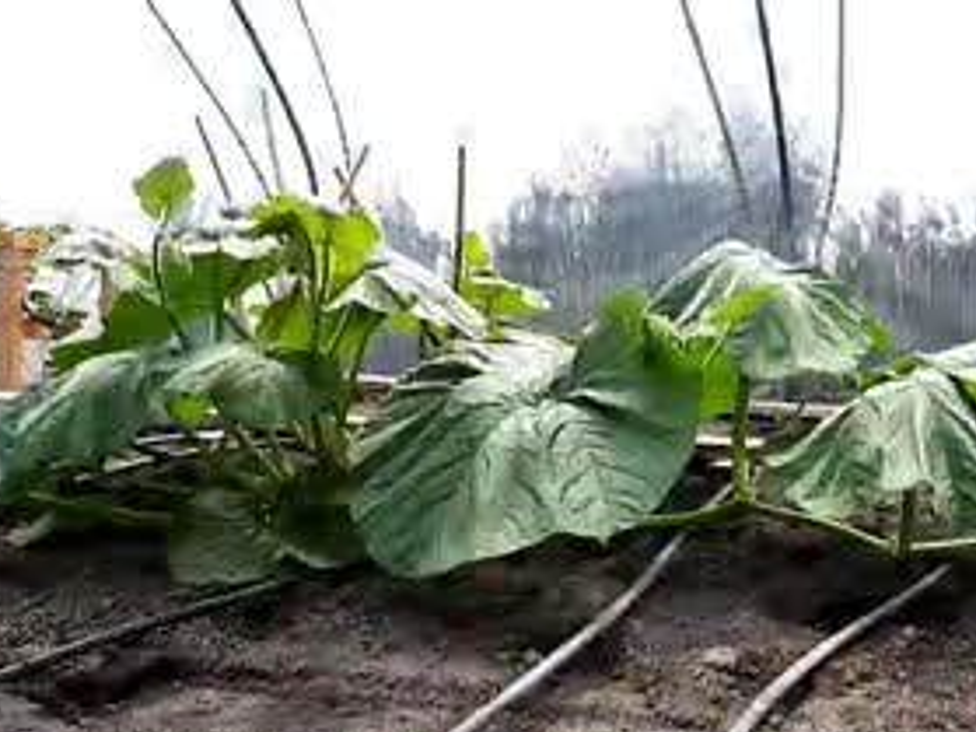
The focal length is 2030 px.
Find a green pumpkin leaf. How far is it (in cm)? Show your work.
Location: (522, 446)
Endpoints: (355, 509), (697, 383)
Size in pixels = sqrt((697 - 355)^2 + (509 - 383)^2) = 364 px
True size: about 42.8 cm
Distance from the camera = focal length * true size / size in pixels = 2030 * 42.8 / 364 = 238.7 cm
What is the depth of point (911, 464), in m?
2.305
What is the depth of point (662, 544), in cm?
269.9
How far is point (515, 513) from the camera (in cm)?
228.2
